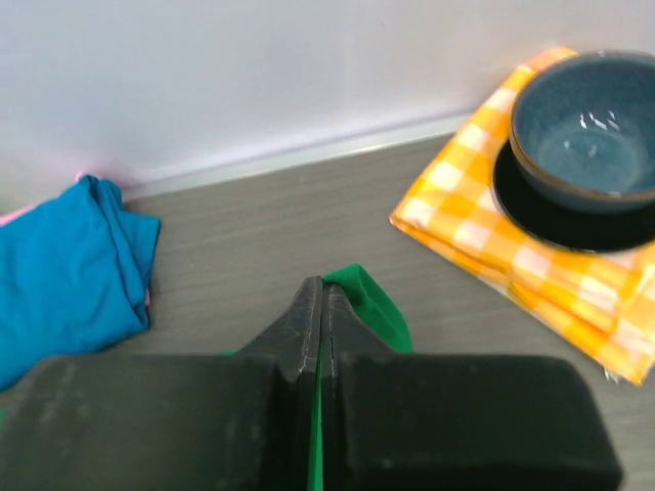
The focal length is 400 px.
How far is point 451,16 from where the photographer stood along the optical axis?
1.150ft

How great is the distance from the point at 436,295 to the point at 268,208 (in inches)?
8.27

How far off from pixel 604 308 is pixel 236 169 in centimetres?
40.4

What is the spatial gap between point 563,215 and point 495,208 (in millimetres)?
55

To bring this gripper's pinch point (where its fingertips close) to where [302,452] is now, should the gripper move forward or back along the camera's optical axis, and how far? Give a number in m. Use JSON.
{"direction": "back", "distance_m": 0.082}

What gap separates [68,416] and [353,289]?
0.108 metres

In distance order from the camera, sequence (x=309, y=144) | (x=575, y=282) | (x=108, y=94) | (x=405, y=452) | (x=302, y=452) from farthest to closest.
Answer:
(x=309, y=144) > (x=108, y=94) > (x=575, y=282) > (x=302, y=452) > (x=405, y=452)

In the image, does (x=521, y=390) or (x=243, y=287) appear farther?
(x=243, y=287)

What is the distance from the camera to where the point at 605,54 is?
1.079 feet

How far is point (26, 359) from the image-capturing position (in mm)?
404

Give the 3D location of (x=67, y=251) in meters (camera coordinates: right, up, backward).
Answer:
(-0.290, -0.007, -0.439)

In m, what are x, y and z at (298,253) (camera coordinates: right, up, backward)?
(-0.032, -0.009, -0.423)

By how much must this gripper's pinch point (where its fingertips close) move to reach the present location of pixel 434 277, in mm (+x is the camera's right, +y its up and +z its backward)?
(101, -12, -223)

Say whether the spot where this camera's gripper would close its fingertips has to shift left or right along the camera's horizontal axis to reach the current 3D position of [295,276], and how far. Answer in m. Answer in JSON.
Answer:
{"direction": "left", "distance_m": 0.032}

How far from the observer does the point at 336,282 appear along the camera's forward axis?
13.9cm

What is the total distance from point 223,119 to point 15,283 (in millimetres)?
292

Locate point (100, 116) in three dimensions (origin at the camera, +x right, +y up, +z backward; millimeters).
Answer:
(-250, 141, -434)

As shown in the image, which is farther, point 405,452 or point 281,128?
point 281,128

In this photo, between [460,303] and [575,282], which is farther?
[460,303]

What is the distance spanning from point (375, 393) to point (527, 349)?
1.121ft

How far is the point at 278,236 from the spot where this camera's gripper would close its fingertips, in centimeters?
29.4

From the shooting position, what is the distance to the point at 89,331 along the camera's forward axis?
40.7 centimetres

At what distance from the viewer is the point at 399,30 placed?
0.360 metres

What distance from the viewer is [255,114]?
44.3 centimetres

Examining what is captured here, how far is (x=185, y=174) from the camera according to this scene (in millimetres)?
520

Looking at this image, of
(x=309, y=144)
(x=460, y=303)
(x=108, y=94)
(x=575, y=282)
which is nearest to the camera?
(x=575, y=282)

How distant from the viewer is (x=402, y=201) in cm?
41.5
